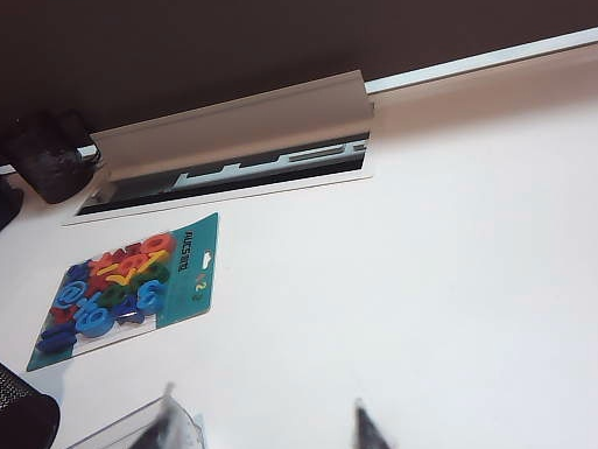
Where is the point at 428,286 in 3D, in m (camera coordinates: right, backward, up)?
(0.091, -0.371, -0.043)

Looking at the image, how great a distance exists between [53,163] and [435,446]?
22.92 inches

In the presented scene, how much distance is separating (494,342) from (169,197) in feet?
1.318

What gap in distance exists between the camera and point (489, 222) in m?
0.392

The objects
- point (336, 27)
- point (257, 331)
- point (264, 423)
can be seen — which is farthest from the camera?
point (336, 27)

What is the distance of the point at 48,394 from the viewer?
44.2 centimetres

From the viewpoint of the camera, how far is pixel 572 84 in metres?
0.474

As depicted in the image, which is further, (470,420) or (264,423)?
(264,423)

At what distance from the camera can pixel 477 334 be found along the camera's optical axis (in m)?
0.329

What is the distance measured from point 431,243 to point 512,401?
0.137 metres

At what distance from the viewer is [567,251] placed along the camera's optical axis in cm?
34.8

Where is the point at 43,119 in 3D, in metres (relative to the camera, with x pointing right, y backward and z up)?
(-0.323, -0.681, 0.133)

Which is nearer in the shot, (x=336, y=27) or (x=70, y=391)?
(x=70, y=391)

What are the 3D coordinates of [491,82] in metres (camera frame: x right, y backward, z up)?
(0.194, -0.526, 0.143)

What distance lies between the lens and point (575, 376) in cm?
28.9

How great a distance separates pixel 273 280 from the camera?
438 mm

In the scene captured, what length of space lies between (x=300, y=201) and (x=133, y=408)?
22.6 cm

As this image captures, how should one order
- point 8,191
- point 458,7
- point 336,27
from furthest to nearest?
point 8,191
point 336,27
point 458,7

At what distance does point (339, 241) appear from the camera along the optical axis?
0.440m

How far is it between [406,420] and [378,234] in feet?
0.523

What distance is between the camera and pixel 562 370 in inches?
11.55

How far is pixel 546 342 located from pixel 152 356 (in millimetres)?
289

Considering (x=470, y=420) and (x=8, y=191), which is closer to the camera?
(x=470, y=420)
